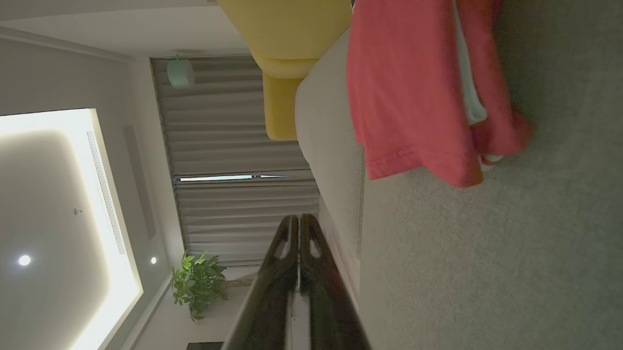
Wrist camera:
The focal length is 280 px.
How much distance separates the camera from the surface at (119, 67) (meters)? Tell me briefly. It's roughly 3.11 meters from the lens.
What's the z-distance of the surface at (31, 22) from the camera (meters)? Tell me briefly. I'd say 1.60 meters.
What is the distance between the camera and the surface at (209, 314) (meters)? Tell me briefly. Maybe 3.23 meters.
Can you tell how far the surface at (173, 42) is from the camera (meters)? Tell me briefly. It's 2.55 meters away.
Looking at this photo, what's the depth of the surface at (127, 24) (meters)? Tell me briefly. Maybe 1.86 meters.
